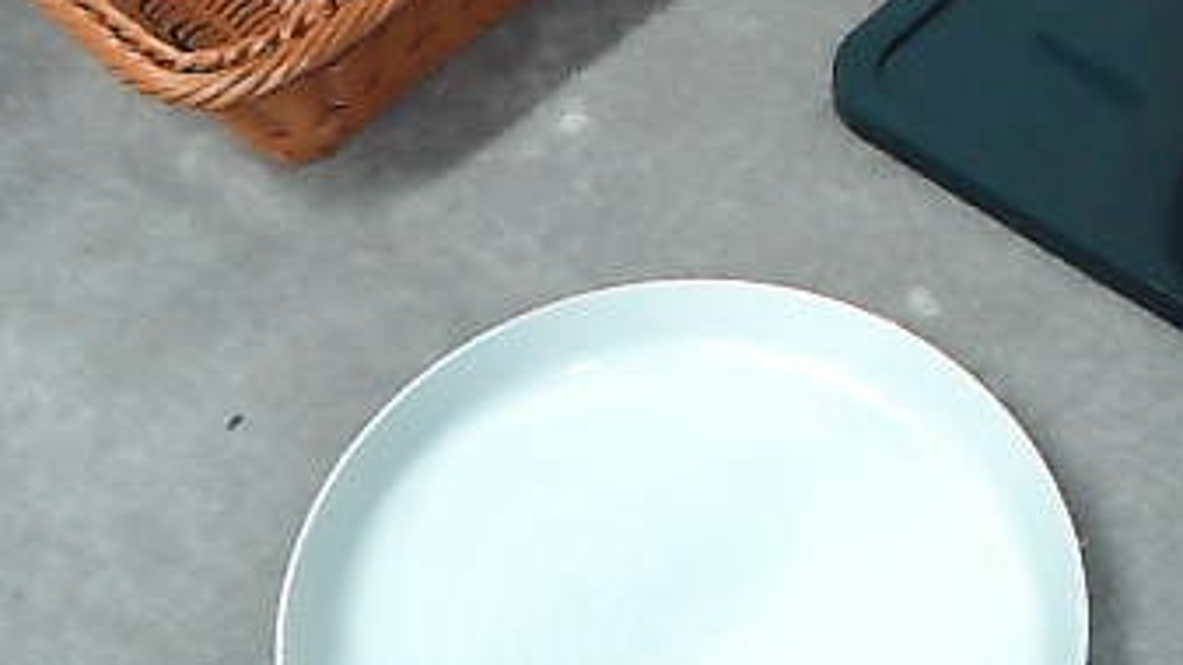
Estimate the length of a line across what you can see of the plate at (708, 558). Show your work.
True size ~ 18.3 cm
Edge pixels: (279, 652), (1087, 615)
Apparent size = sqrt((1087 - 279)**2 + (652 - 615)**2) = 809 px
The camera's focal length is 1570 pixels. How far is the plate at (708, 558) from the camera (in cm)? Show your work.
Depth = focal length * true size / apparent size = 1570 * 18.3 / 809 = 35.5 cm
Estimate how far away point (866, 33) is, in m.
0.463
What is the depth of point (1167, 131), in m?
0.428
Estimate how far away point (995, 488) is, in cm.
37.3
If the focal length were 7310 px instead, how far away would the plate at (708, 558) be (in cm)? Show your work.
Depth = focal length * true size / apparent size = 7310 * 18.3 / 809 = 165.4 cm
